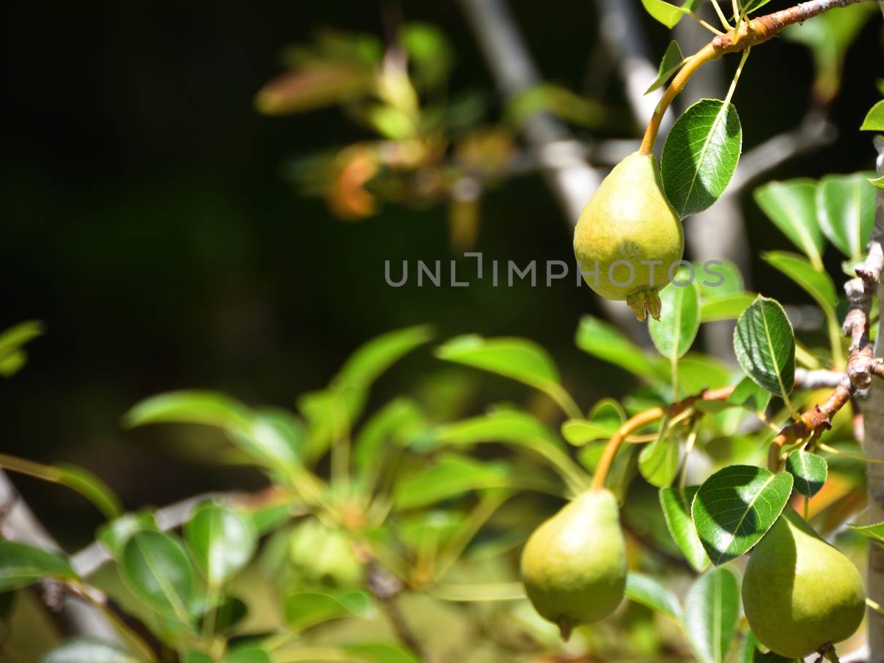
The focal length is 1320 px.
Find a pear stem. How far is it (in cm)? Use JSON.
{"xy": [647, 421], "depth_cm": 49.8}
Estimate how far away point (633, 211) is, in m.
0.404
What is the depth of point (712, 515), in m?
0.420
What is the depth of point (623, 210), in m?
0.405
